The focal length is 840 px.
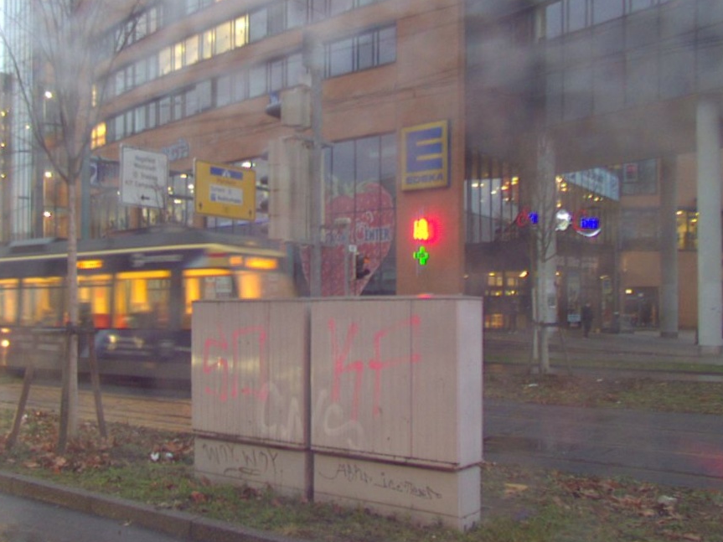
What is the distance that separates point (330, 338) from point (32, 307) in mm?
15534

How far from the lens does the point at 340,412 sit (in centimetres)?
585

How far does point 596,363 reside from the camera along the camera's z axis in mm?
30338

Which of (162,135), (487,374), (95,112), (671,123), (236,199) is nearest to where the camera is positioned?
(487,374)

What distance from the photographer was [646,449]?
1048 cm

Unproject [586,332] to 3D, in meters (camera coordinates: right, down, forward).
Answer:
(11.55, 3.17, 46.63)

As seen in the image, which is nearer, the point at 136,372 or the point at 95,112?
the point at 95,112

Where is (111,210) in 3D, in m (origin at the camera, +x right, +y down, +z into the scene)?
(-19.56, -4.62, 63.49)

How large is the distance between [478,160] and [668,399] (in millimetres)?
30006

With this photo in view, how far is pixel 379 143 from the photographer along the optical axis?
141 feet

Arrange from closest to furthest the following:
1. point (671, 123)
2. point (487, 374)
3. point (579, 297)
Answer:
1. point (487, 374)
2. point (671, 123)
3. point (579, 297)

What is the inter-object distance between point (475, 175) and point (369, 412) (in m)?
47.5

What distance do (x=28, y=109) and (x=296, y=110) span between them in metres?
2.94

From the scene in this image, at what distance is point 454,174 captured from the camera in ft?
132

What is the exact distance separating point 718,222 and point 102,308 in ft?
84.3

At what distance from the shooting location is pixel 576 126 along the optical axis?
131ft

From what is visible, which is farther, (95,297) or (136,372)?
(95,297)

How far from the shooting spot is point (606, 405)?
15.7m

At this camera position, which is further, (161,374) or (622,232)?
(622,232)

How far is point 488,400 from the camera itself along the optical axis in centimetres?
564

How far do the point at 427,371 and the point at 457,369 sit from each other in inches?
8.3

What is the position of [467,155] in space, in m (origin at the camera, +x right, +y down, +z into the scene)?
(5.26, -5.74, 44.76)

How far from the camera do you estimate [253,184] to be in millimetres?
34922
